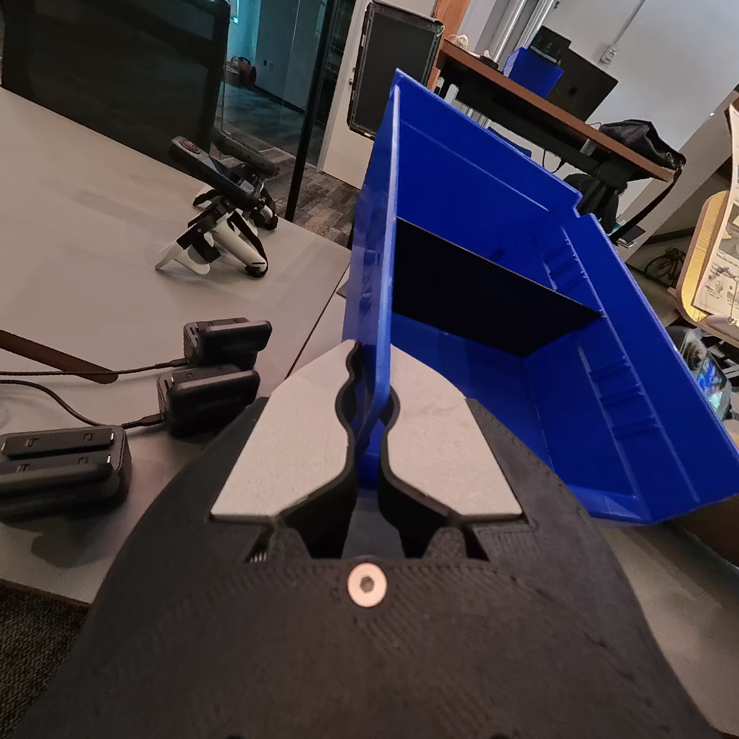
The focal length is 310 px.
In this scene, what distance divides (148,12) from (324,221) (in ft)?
6.934

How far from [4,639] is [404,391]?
1.054m

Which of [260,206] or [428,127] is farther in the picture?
[260,206]

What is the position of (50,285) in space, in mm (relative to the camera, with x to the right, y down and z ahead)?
(-392, -104, 380)

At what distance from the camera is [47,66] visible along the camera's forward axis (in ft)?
2.234

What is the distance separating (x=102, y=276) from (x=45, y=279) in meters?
0.055

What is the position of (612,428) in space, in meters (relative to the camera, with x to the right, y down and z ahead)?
(0.169, 0.041, 0.216)

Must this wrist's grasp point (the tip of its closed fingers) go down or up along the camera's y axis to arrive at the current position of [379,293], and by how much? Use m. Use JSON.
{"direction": "up", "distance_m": 0.020}

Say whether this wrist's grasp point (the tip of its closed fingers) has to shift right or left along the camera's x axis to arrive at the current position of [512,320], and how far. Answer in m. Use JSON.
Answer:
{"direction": "right", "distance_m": 0.117}

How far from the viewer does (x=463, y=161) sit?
0.908 ft

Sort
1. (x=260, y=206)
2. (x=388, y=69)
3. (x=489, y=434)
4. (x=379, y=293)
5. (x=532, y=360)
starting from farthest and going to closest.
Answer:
(x=388, y=69)
(x=260, y=206)
(x=532, y=360)
(x=379, y=293)
(x=489, y=434)

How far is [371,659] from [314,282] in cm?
61.8

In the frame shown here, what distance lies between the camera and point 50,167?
0.548m

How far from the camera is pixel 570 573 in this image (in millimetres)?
54

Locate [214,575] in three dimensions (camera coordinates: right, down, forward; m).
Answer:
(-0.027, 0.035, 0.053)

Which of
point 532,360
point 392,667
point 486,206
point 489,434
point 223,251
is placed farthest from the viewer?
point 223,251

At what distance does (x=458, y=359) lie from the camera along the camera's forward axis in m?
0.257

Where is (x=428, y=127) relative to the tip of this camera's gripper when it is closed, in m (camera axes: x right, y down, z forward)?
(0.049, -0.191, 0.115)

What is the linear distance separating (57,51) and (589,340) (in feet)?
3.814

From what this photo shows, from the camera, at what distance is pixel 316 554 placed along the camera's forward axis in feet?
0.691

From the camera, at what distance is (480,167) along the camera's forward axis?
28.1 centimetres

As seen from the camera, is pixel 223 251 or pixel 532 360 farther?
pixel 223 251

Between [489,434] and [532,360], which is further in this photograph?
[532,360]

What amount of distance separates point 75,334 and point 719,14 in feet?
18.592

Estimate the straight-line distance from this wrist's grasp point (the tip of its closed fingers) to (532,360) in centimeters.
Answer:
20.7

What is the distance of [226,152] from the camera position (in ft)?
1.767

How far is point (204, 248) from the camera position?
465 mm
